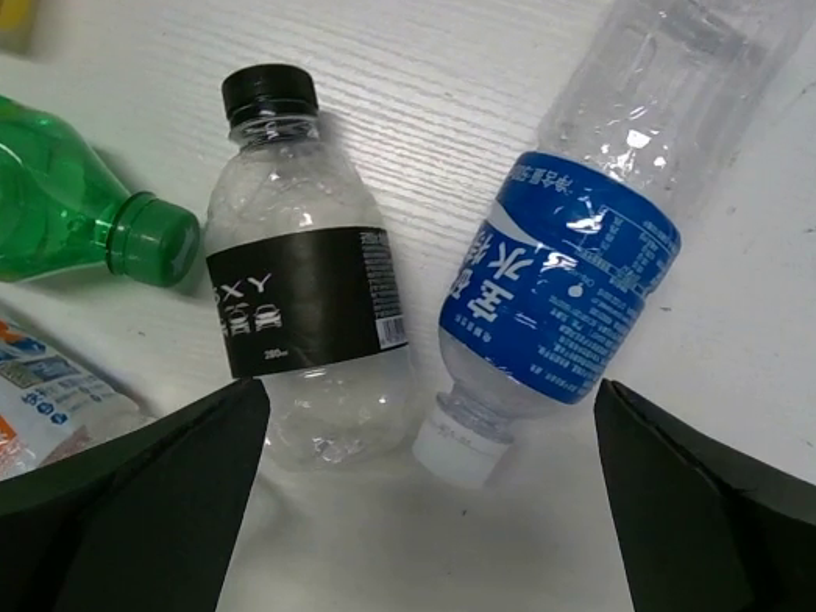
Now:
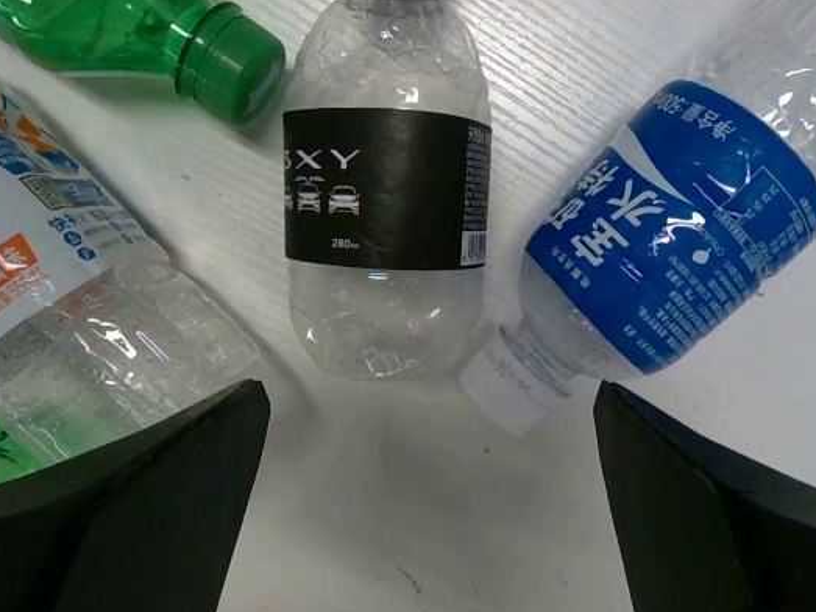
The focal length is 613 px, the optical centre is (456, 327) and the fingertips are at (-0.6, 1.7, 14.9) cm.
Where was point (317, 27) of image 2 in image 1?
[219, 184]
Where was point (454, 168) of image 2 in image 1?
[355, 269]
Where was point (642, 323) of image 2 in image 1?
[544, 360]
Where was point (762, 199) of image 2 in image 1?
[610, 231]
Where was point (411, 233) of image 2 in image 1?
[329, 331]
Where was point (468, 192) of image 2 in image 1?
[373, 286]
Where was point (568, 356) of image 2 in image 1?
[498, 406]
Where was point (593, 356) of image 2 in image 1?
[517, 400]
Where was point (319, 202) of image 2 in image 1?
[247, 324]
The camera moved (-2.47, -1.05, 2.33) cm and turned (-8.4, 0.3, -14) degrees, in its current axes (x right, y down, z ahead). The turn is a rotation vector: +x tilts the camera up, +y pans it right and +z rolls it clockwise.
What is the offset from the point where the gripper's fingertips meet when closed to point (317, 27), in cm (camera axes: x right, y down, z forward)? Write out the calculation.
In image 1: (219, 184)
Lens distortion: small
With the camera's turn undone = (219, 184) rotated by (8.4, -0.3, 14) degrees = (258, 28)
Parallax in x = 258 - 317 = -59 px
Pixels from centre = 258 - 456 = -198 px
Depth = (focal length × move right - pixels from centre × move ahead) / parallax = (613 × (-2.47) - (-198) × 2.33) / (-59) = (-1514.11 - (-461.34)) / (-59) = -1052.77 / (-59) = 17.8 cm
Right of the camera = (x - centre x) × depth / focal length = (317 - 456) × 17.8 / 613 = -4.0 cm
Down from the camera = (y - centre y) × depth / focal length = (27 - 327) × 17.8 / 613 = -8.7 cm
From the fingertips = (right, down, depth) - fingertips = (-4.0, -8.7, 17.8) - (-0.6, 1.7, 14.9) = (-3.4, -10.4, 2.9) cm
Between the fingers? no
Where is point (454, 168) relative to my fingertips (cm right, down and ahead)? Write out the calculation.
In image 1: (355, 269)
Lens distortion: small
With the camera's turn undone = (355, 269) rotated by (8.4, -0.3, 14) degrees = (378, 153)
Parallax in x = 378 - 454 = -76 px
Pixels from centre = 378 - 456 = -78 px
Depth = (focal length × move right - pixels from centre × move ahead) / parallax = (613 × (-2.47) - (-78) × 2.33) / (-76) = (-1514.11 - (-181.74)) / (-76) = -1332.37 / (-76) = 17.5 cm
Right of the camera = (x - centre x) × depth / focal length = (454 - 456) × 17.5 / 613 = -0.1 cm
Down from the camera = (y - centre y) × depth / focal length = (168 - 327) × 17.5 / 613 = -4.5 cm
From the fingertips = (right, down, depth) - fingertips = (-0.1, -4.5, 17.5) - (-0.6, 1.7, 14.9) = (0.5, -6.2, 2.6) cm
Between the fingers? no
